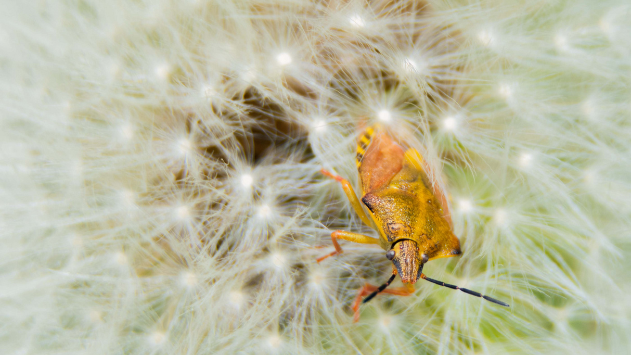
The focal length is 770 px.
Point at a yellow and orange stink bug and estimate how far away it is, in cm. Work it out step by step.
Position in the image: (398, 215)
Edge pixels: (369, 128), (414, 289)
Apparent span = sqrt((414 - 369)**2 + (289 - 128)**2) = 167 px
Physical span ~ 1.1 cm
Depth = focal length * physical span / apparent span = 770 * 1.1 / 167 = 5.1 cm
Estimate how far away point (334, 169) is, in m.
0.05
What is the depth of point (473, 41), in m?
0.06
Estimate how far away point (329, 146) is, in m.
0.05
